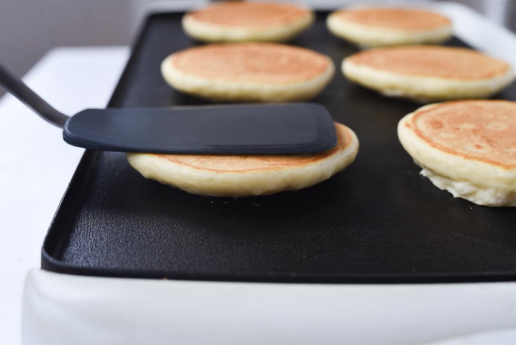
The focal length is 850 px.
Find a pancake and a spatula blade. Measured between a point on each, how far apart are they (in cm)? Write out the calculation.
Pancake: pixel (247, 169), depth ≈ 36.8 cm
Spatula blade: pixel (205, 129), depth ≈ 39.3 cm
Offset in the image plane ≈ 2.7 cm
Depth offset = 39.3 - 36.8 = 2.5 cm
Straight-line distance = sqrt(offset in the image plane^2 + depth offset^2) = sqrt(2.7^2 + 2.5^2) = 3.7 cm
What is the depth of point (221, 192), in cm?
37.2
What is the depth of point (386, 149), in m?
0.431
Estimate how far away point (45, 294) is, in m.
0.320
